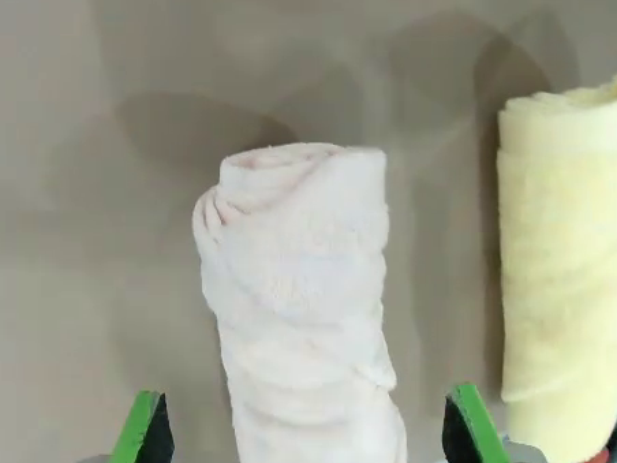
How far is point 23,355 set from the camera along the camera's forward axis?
0.20m

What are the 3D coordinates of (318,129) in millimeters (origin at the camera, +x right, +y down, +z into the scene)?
(4, -44, 211)

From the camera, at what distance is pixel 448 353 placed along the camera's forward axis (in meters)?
0.28

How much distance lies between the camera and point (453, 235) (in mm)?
251

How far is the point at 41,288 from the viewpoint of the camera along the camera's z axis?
0.19 metres

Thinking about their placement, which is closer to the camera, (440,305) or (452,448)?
(452,448)

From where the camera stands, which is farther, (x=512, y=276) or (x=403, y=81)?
(x=512, y=276)

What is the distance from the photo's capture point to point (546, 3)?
0.753 ft

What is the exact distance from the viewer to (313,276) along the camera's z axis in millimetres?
151

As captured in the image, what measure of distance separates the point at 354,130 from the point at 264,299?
0.329ft

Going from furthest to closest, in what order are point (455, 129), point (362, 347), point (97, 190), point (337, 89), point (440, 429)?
1. point (440, 429)
2. point (455, 129)
3. point (337, 89)
4. point (97, 190)
5. point (362, 347)

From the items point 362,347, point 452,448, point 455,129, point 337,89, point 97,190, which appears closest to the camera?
point 452,448

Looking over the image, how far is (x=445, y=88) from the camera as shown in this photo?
0.23 meters

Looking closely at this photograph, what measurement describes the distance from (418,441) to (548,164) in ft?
0.63

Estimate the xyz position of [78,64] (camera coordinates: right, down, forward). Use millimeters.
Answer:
(-89, -66, 171)

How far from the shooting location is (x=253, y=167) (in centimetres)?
17.0

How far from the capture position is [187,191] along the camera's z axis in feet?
0.66

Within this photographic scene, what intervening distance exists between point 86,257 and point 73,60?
0.08 metres

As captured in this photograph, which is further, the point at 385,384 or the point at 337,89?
the point at 337,89

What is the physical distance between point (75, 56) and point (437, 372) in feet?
0.82

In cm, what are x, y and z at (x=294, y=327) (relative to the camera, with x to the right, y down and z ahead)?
(-0.4, 3.0, 15.3)

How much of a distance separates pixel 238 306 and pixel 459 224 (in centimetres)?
14.2

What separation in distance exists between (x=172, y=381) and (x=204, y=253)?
98 millimetres
